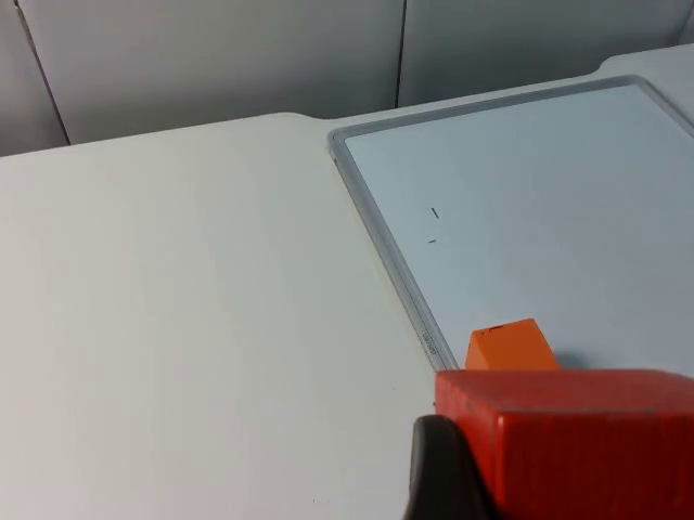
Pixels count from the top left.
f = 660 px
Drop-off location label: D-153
Would you say pixel <115, 348> is behind pixel <198, 42>, depth-wise, from the camera's view? Answer yes or no.
No.
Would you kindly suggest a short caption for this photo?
Blocks by a whiteboard
Say which is more distant from the camera: the red cube at <576, 439> or pixel <670, 70>.
Pixel <670, 70>.
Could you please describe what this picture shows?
A red block is close to the camera beside a black gripper part, with an orange block behind it and a grey-framed whiteboard lying on a white surface in front of grey panels.
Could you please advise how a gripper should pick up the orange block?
Grip gently on opposite sides
How far is pixel <176, 428> from me, looking through this camera?
About 20 inches.
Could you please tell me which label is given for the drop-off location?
The drop-off location is labelled D-153.
Estimate how far the red cube at <576, 439> lies from pixel <115, 348> in the physical scene.
About 20 inches.
